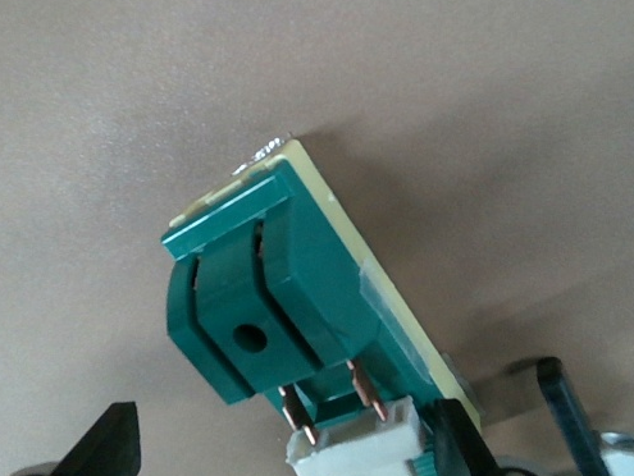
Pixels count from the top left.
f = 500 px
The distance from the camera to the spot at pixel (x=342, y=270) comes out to 13.1 centimetres.
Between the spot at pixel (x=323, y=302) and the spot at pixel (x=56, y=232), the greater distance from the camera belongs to the spot at pixel (x=56, y=232).
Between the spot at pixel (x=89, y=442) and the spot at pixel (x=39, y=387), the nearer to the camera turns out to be the spot at pixel (x=89, y=442).
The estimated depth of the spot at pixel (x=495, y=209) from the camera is 14.4 centimetres.
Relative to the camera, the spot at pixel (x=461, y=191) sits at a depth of 14.3 centimetres.
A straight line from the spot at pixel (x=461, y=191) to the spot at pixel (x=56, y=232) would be 13.7 centimetres long.
